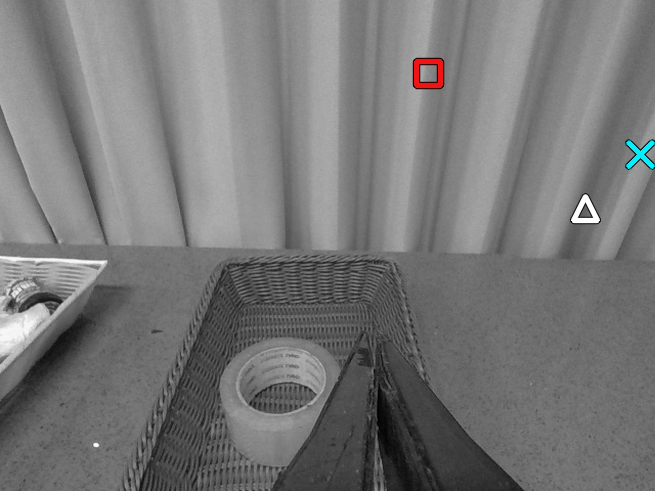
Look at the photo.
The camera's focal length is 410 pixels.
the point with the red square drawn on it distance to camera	56 cm
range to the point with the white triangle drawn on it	67 cm
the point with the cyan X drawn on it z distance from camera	59 cm
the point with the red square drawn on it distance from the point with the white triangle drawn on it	36 cm
